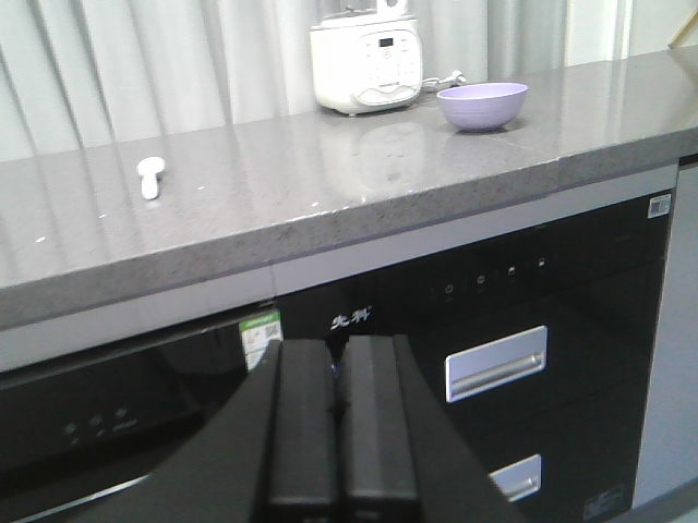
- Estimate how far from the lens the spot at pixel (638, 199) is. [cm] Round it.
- 77 cm
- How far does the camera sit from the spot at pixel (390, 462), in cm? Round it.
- 8 cm
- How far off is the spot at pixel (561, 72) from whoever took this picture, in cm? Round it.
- 131 cm
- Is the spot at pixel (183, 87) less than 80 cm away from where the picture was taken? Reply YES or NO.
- NO
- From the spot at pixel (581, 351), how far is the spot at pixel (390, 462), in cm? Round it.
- 84 cm
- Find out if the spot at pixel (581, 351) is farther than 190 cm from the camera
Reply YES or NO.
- NO
